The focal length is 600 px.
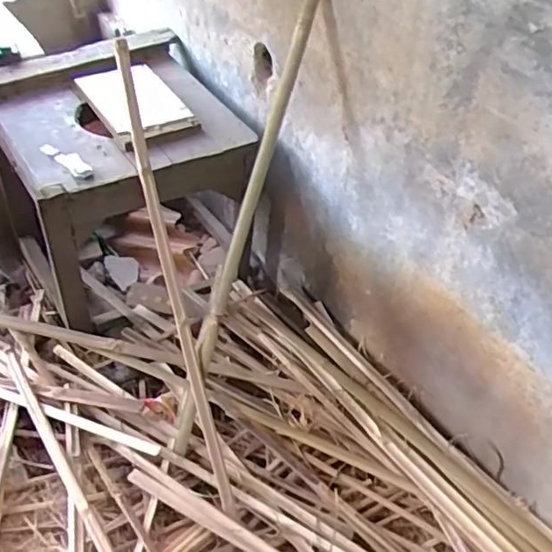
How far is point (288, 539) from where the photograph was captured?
956 mm

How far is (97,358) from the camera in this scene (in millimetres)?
1197

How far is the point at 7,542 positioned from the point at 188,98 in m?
0.848

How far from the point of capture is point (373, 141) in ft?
3.062

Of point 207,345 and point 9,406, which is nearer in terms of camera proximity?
point 9,406

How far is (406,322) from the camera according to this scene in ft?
3.488

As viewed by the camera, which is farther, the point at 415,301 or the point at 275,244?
the point at 275,244

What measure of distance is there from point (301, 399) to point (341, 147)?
1.516 ft

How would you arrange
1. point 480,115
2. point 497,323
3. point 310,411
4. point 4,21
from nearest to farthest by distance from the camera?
point 480,115
point 497,323
point 310,411
point 4,21

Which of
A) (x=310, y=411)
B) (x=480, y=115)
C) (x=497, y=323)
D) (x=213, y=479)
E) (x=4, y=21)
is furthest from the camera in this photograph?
(x=4, y=21)

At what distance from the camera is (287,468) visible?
1.039 metres

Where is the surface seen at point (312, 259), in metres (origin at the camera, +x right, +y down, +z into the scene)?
(0.075, -0.033, 1.239)

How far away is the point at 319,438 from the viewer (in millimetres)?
1065

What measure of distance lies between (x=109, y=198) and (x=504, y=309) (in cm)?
64.5

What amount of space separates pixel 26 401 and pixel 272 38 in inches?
30.12

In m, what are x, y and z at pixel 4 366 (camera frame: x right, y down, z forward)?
(-0.507, 0.170, 1.106)

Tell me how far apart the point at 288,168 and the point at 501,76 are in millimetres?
502

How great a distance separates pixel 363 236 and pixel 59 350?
24.37 inches

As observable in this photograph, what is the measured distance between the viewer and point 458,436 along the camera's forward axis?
1028 millimetres

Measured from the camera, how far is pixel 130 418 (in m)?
1.054

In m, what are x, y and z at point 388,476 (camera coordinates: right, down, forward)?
(0.191, 0.340, 1.009)

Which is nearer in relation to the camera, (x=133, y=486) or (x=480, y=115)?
(x=480, y=115)

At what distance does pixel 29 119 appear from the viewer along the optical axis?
3.560 ft
